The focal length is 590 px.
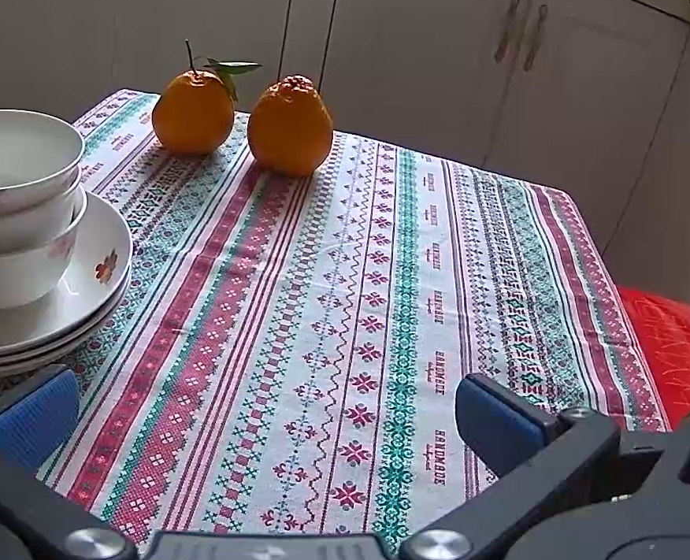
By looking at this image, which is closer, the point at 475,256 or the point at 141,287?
the point at 141,287

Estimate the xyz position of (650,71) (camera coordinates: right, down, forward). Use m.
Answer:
(0.671, -0.429, 1.084)

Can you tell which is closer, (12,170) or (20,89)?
(12,170)

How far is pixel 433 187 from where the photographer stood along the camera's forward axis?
1.981 feet

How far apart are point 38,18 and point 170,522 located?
3.955ft

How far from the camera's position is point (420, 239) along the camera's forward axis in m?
0.511

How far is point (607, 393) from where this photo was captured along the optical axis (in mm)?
395

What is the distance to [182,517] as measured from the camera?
0.256 m

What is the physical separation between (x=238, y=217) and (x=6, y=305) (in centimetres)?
21.9

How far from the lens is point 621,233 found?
4.219ft

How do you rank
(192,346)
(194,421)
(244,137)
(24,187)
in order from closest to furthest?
(24,187) < (194,421) < (192,346) < (244,137)

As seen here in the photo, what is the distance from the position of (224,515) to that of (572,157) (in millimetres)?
1173

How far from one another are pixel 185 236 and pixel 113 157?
0.144 meters

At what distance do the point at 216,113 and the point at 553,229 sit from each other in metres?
0.360

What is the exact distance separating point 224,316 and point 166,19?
92.9 cm

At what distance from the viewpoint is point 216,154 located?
560 millimetres

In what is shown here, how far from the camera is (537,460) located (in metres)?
0.085

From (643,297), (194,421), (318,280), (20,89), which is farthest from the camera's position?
(20,89)

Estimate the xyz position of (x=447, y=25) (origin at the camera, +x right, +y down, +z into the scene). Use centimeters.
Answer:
(21.3, -49.4, 106.8)

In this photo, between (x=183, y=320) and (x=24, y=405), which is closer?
(x=24, y=405)

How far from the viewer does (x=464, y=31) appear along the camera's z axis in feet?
3.528

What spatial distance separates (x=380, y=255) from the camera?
47.8 cm

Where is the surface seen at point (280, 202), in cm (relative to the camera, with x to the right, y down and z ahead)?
(-5.6, -6.9, 51.2)
